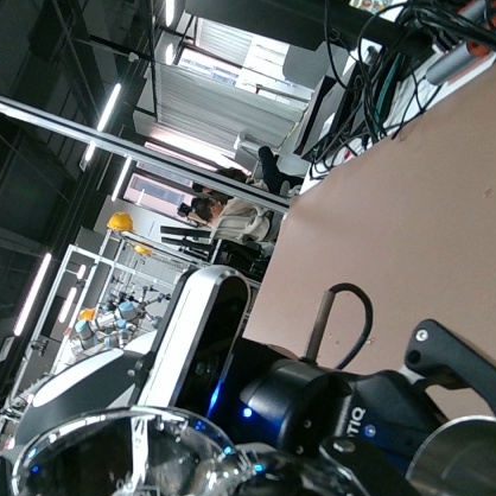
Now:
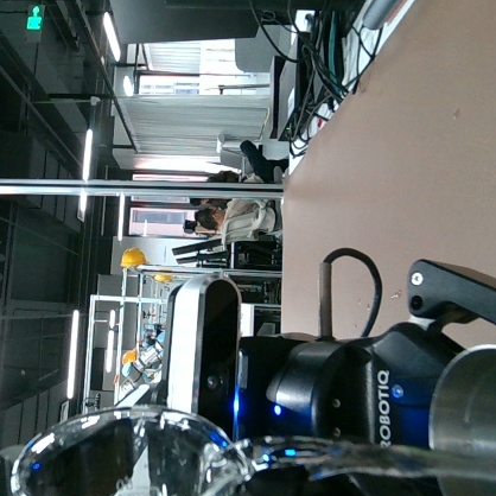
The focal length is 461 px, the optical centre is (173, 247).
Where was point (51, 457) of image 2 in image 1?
on the gripper
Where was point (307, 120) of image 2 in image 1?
[337, 148]
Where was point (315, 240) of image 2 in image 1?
[304, 263]
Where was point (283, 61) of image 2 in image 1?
[332, 83]
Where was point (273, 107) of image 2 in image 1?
[307, 124]
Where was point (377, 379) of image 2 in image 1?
[352, 414]
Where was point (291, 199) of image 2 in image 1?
[294, 218]
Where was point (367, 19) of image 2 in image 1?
[430, 72]
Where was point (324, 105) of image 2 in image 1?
[358, 139]
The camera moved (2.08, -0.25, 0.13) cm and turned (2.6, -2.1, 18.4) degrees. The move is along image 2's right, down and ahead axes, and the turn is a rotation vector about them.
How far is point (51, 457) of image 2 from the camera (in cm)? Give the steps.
Match in image 1: it moves with the camera, so can't triangulate
Depth by eye ~ 11.5 cm
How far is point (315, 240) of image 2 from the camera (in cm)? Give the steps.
Match in image 1: (304, 263)
Lens distortion: small
Without the rotation = (304, 263) rotated by (-2.6, 2.1, -18.4) degrees = (324, 238)
Shift in x = 324 - 315 = 9 px, too small to triangulate
Depth by eye ~ 97.2 cm
